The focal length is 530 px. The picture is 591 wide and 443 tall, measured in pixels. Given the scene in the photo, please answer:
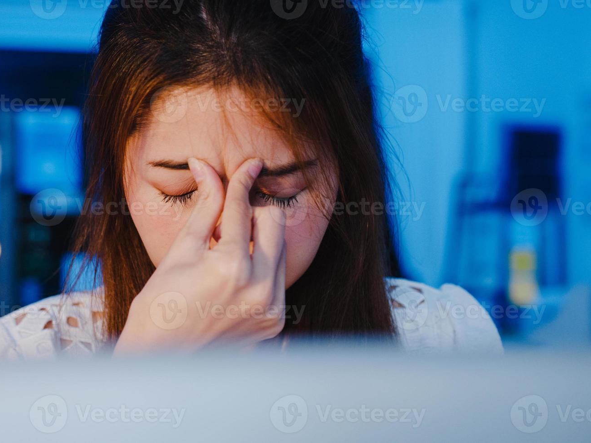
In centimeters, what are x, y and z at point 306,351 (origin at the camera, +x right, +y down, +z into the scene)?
(0, 6, 23)

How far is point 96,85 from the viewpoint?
0.91m

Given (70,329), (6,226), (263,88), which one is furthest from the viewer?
(6,226)

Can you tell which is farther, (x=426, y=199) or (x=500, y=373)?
(x=426, y=199)

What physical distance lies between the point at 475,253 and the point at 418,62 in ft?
3.74

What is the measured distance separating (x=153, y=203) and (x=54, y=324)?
440 millimetres

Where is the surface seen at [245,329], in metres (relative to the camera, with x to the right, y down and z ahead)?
(-0.07, 0.15, 0.73)

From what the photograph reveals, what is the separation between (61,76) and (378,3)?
1787 mm

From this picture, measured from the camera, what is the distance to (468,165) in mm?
3076

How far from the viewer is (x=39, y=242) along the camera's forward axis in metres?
3.05

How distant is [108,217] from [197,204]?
1.24 feet

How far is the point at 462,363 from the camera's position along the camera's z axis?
231mm

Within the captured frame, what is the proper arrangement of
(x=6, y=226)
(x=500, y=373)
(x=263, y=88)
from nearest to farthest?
(x=500, y=373) < (x=263, y=88) < (x=6, y=226)

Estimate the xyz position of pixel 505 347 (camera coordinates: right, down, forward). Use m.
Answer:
(0.10, 0.06, 0.25)

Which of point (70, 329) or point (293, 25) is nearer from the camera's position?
point (293, 25)

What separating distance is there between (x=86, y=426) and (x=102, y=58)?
32.1 inches

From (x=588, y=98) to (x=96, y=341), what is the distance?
3.19 m

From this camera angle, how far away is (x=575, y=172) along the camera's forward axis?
3293 mm

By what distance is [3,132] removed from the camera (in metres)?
2.93

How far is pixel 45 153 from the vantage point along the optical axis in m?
2.96

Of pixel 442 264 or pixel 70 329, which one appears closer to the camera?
pixel 70 329

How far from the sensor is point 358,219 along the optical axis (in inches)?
39.7

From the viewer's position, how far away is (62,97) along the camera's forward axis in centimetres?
293
